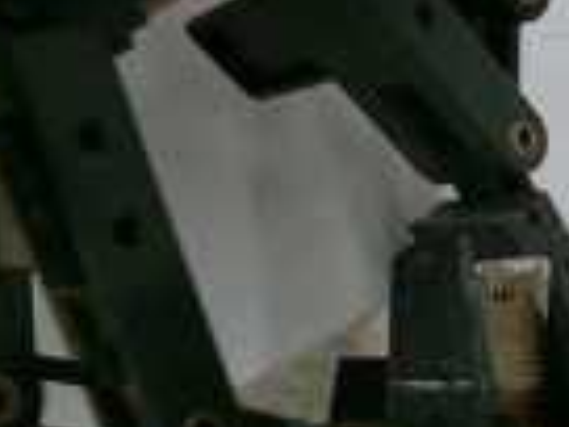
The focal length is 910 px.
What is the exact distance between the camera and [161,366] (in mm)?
102

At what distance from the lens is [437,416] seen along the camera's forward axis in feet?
0.232

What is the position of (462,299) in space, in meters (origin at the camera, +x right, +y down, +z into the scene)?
(0.017, 0.008, 0.083)

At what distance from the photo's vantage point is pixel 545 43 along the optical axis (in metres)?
0.189

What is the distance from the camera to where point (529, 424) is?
91 mm

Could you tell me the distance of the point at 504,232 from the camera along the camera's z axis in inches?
4.44

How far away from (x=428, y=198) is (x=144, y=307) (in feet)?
0.303

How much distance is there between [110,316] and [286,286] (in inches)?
3.21

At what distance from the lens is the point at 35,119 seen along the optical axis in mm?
99

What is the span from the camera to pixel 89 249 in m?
0.099

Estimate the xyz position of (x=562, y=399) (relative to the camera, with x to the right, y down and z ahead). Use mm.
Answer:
(26, 18, 83)

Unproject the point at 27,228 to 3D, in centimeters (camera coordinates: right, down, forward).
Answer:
(-2.7, 0.2, 10.5)

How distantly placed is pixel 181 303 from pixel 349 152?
0.091 meters

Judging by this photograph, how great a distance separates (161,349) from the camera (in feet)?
0.335

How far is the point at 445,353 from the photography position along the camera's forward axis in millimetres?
74
